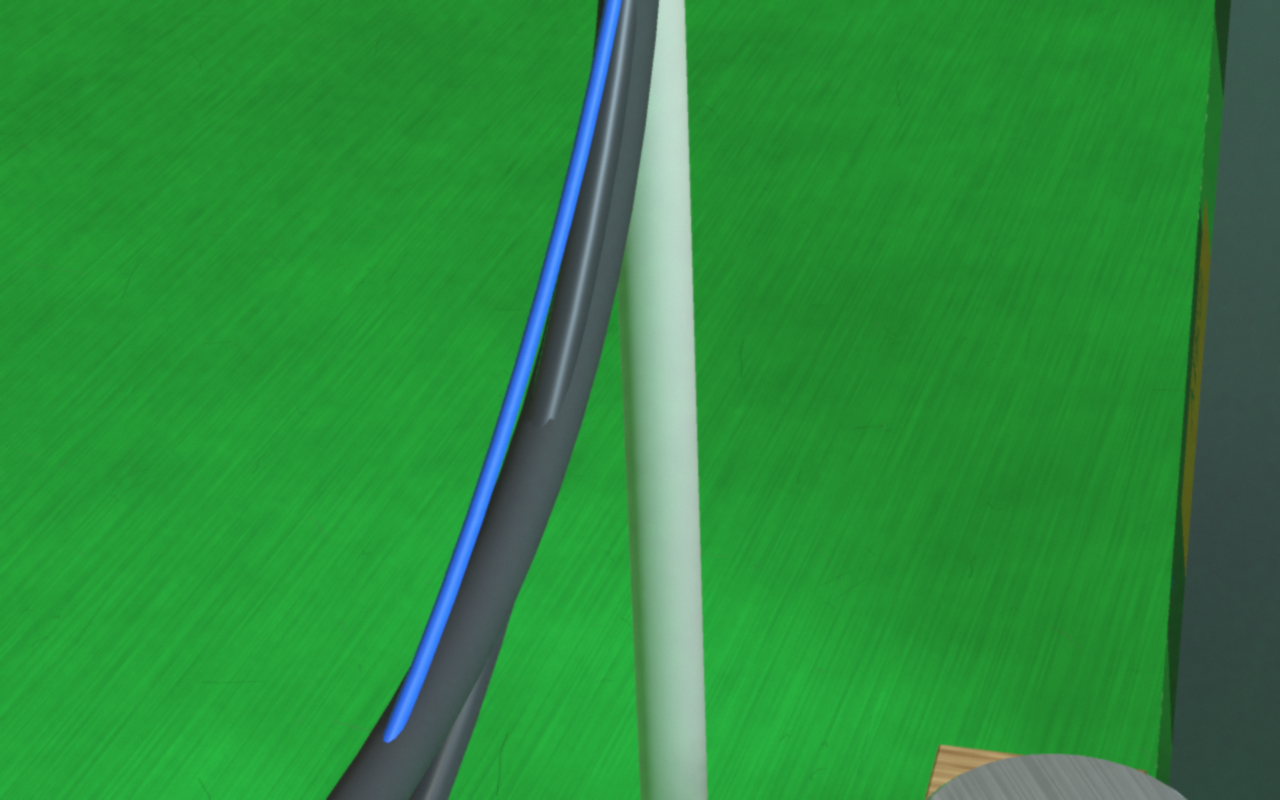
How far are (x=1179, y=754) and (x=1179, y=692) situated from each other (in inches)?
0.78

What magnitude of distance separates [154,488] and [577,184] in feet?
1.42

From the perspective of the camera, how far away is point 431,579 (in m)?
0.89

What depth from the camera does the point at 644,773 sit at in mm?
684

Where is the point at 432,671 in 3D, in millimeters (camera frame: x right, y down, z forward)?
(-41, 53, 521)

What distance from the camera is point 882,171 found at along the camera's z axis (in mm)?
1162

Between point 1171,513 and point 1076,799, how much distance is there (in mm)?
331

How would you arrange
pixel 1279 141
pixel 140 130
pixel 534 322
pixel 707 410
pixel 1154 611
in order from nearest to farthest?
pixel 534 322, pixel 1279 141, pixel 1154 611, pixel 707 410, pixel 140 130

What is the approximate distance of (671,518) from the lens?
0.64 m

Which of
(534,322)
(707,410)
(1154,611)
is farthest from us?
(707,410)

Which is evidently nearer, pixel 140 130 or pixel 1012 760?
pixel 1012 760

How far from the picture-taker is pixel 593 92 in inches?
22.08

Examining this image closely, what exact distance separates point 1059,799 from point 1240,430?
107 millimetres

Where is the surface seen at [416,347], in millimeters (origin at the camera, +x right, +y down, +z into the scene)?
(-87, -20, 1036)

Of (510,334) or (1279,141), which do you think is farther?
(510,334)

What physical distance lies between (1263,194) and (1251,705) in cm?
14.5

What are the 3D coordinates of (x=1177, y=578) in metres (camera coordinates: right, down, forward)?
(0.142, 0.047, 0.701)

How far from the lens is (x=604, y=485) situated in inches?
37.09

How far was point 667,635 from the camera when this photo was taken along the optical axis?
658 millimetres

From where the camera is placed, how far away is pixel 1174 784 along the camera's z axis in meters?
0.70

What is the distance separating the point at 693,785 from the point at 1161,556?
0.874ft

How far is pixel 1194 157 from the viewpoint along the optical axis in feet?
3.81
